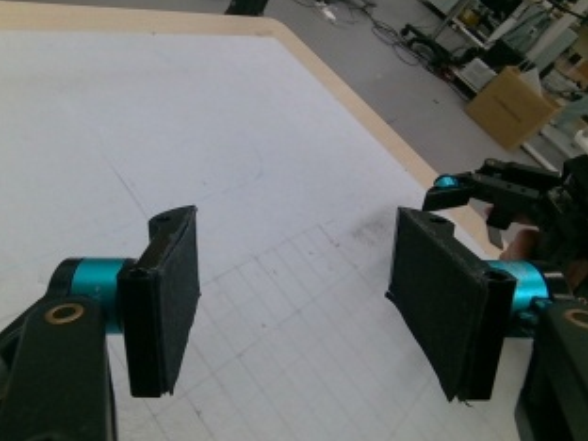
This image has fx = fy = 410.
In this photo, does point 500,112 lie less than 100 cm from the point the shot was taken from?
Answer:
no
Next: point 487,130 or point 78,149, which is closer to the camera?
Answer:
point 78,149
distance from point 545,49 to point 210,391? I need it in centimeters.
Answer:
389.4 cm
